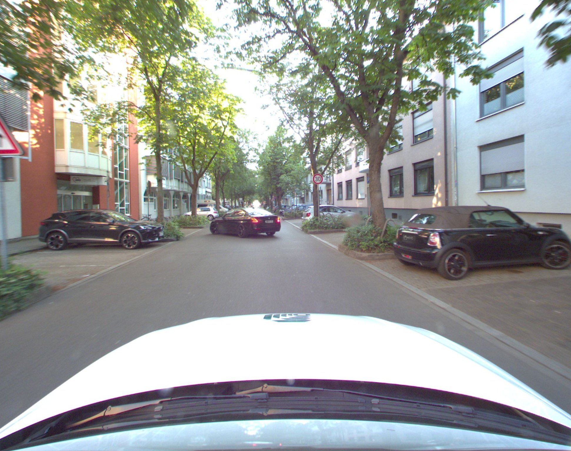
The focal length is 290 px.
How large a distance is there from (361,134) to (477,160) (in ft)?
22.0

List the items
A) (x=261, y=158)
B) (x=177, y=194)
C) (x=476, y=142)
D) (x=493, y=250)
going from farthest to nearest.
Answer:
(x=261, y=158) → (x=177, y=194) → (x=476, y=142) → (x=493, y=250)

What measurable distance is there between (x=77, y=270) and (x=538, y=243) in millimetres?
10758

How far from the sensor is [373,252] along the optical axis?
785 cm

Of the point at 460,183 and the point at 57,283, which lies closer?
the point at 57,283

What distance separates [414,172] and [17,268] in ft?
58.1

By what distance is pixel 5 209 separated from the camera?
482 cm

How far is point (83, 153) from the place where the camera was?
15.6 meters

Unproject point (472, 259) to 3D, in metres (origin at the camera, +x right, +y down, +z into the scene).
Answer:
(3.80, 0.67, 5.89)

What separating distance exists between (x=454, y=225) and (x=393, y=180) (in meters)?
15.2

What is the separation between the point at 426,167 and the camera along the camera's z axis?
15.9 metres

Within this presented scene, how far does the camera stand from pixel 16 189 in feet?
40.2

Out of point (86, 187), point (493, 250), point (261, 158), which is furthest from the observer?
point (261, 158)

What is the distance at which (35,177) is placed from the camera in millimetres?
13592

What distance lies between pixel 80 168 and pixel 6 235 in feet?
42.4

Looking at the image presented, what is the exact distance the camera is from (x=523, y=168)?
400 inches

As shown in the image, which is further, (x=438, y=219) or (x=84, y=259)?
(x=84, y=259)

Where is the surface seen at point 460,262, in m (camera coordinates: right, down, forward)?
(3.54, 0.71, 5.88)

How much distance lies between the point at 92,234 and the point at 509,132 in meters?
16.0

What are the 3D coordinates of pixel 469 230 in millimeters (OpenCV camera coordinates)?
(3711, 84, 5801)

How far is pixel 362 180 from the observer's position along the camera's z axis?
25.6 metres

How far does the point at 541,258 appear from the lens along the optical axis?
239 inches

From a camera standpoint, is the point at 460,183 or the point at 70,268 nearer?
the point at 70,268
